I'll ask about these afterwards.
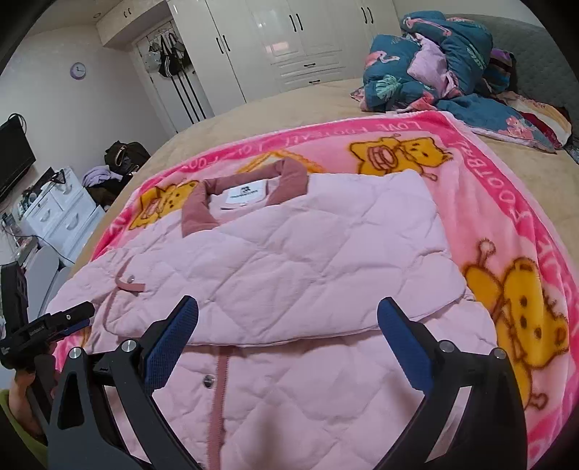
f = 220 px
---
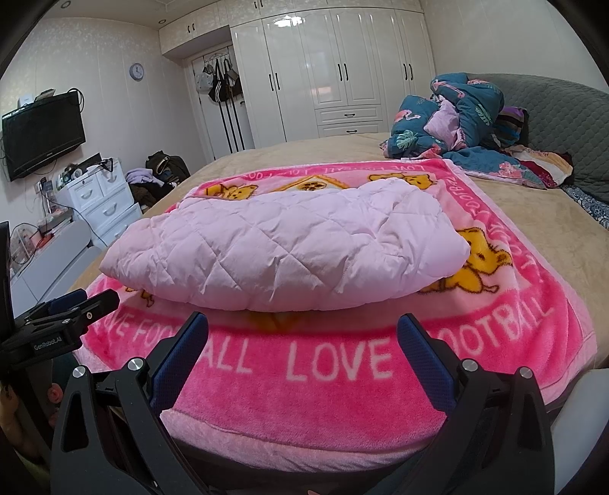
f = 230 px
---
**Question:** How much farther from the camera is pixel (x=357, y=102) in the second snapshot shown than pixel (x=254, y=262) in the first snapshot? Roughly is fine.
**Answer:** 82 in.

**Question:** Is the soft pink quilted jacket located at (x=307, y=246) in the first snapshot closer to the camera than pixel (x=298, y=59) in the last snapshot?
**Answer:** Yes.

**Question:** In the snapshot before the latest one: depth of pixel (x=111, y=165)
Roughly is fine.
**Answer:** Roughly 61 in.

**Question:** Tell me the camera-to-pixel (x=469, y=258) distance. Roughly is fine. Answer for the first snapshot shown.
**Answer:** Roughly 8 in.

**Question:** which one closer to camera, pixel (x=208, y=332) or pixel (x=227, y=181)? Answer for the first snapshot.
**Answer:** Pixel (x=208, y=332).

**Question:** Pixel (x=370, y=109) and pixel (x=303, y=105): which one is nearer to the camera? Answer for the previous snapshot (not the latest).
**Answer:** Pixel (x=370, y=109).

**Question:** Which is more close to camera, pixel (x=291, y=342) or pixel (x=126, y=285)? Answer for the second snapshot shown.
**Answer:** Pixel (x=291, y=342).

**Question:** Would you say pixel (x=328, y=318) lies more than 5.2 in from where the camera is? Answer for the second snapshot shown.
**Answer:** Yes.

